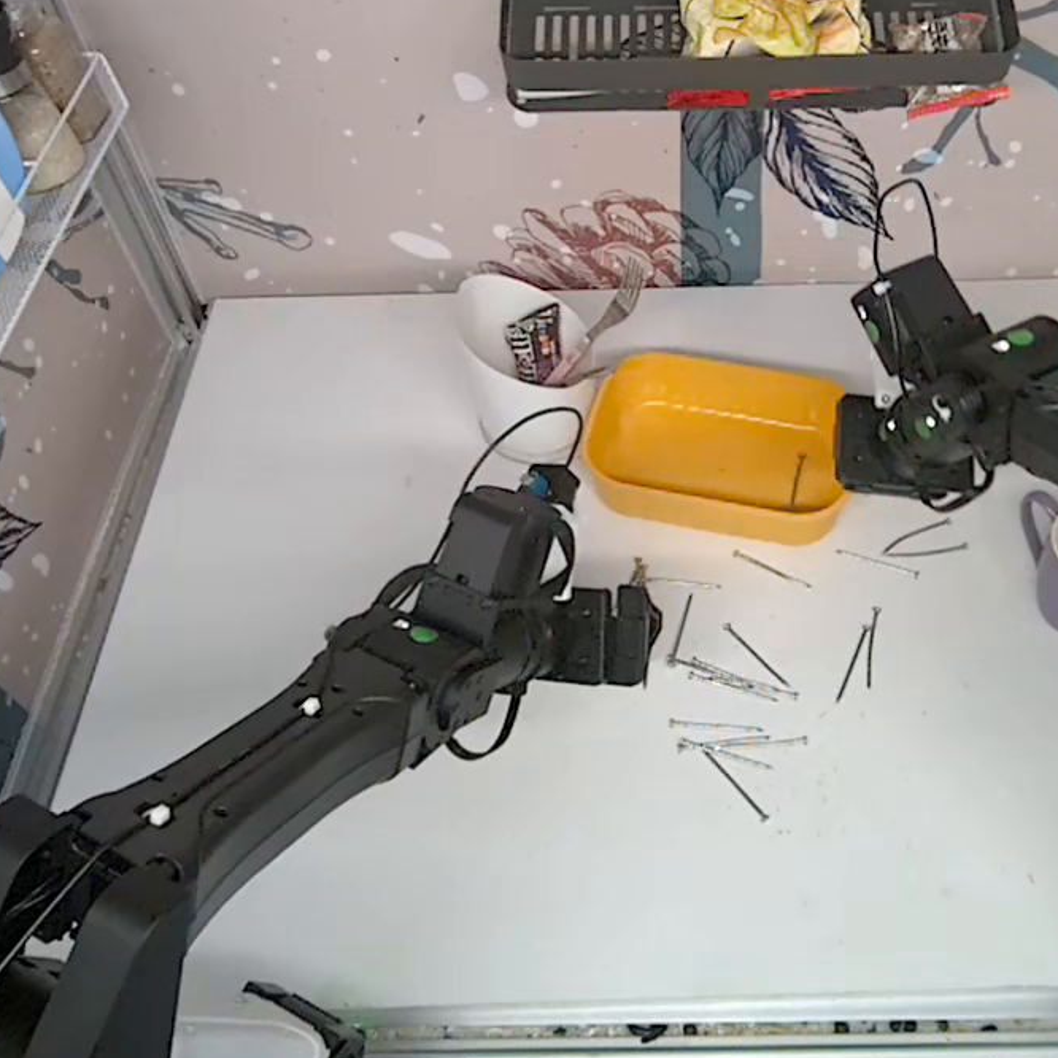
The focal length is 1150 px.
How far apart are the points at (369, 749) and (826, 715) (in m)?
0.46
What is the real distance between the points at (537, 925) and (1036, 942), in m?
0.36
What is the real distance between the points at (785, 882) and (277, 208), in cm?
82.4
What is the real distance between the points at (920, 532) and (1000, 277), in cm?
35.9
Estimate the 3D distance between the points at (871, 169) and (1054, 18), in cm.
22.8
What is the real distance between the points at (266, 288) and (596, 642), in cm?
68.8
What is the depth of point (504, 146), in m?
1.15
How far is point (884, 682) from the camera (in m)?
0.96
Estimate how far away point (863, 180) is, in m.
1.19
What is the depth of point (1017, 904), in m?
0.85
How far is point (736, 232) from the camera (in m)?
1.24
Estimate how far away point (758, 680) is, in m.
0.96
